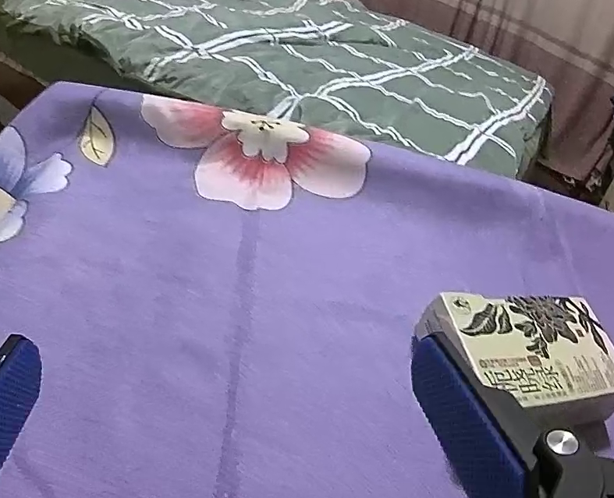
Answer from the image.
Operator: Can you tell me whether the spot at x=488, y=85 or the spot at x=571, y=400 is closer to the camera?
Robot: The spot at x=571, y=400.
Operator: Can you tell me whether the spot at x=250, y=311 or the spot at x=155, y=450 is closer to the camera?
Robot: The spot at x=155, y=450.
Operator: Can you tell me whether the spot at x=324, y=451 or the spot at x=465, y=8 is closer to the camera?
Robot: The spot at x=324, y=451.
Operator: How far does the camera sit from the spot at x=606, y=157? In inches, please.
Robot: 98.4 in.
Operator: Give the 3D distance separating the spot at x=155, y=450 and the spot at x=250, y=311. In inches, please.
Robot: 3.4 in.
